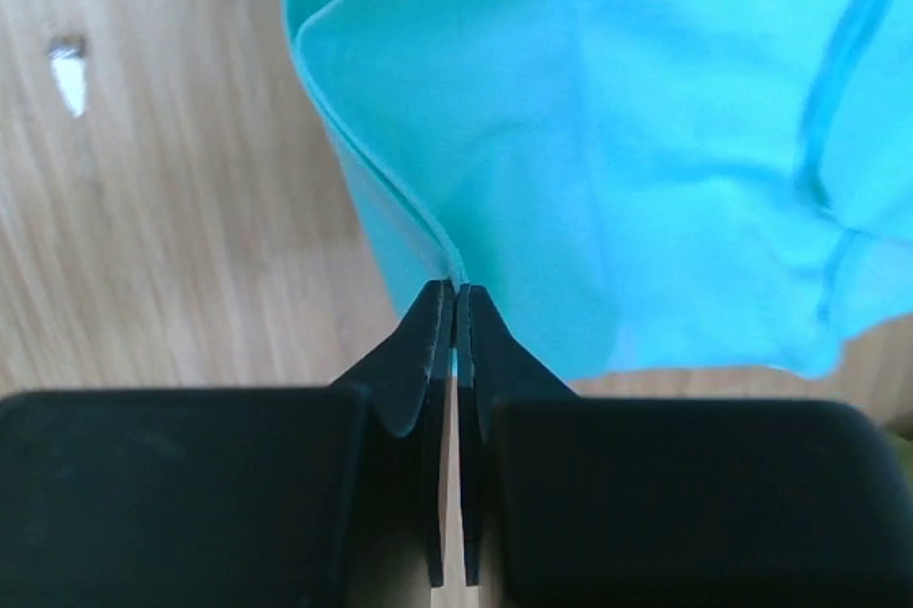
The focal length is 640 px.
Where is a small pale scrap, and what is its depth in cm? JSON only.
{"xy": [64, 49], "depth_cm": 16.5}
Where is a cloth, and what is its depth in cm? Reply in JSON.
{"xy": [648, 82], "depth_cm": 21.4}
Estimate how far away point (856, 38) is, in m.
0.234
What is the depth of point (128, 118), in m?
0.176
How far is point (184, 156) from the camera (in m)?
0.183
